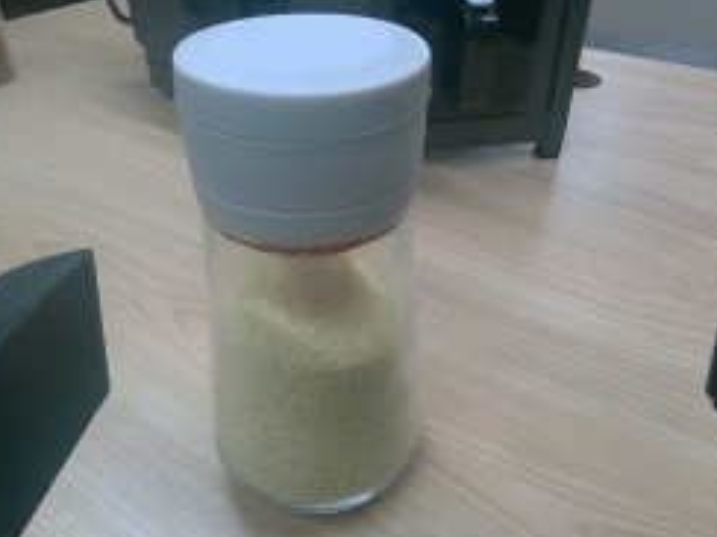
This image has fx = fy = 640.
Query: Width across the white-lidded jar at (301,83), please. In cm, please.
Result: I'd put it at 6.3 cm.
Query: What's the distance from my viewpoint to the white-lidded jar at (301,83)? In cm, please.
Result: I'd say 15.4 cm.
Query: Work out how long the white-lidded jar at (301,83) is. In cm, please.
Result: Estimated 16.7 cm.
